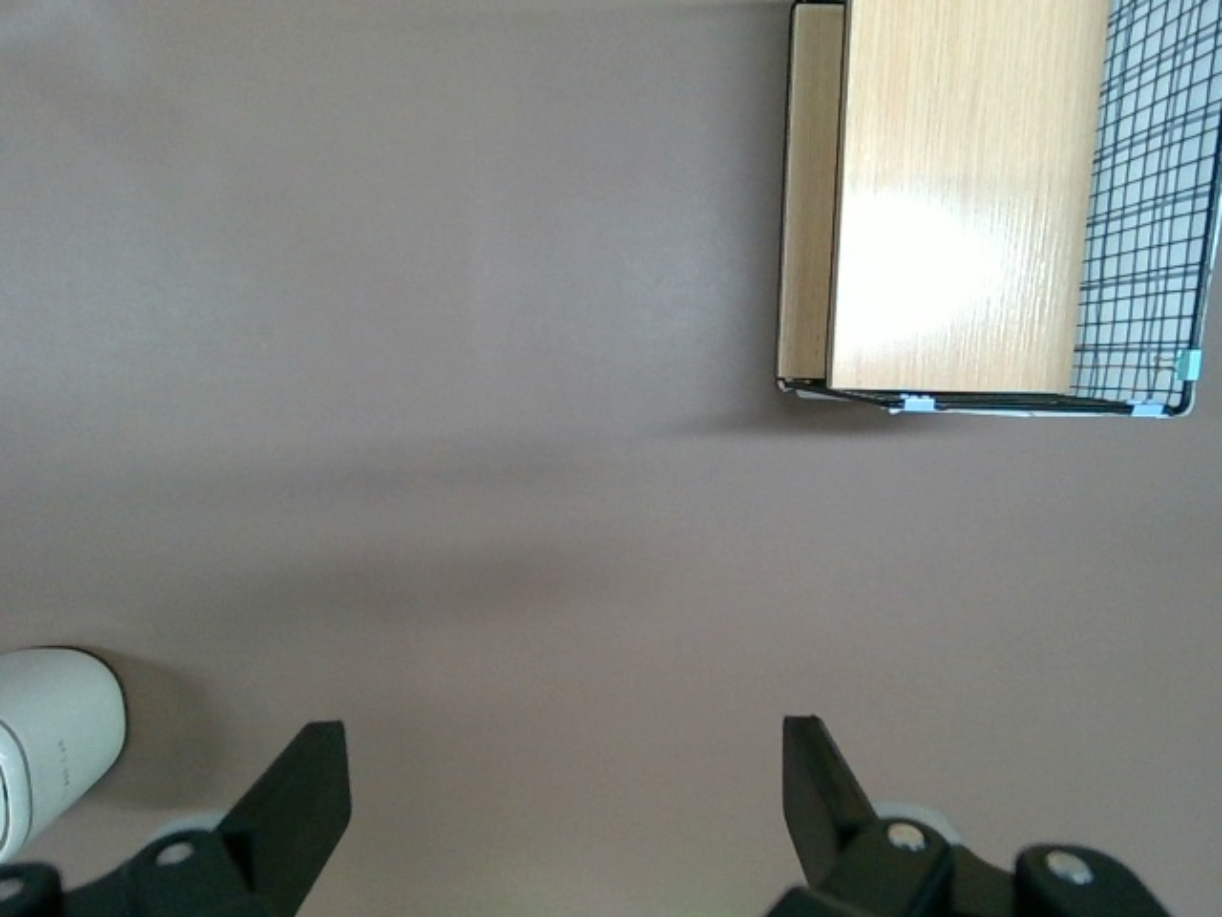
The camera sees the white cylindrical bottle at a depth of 57 centimeters.
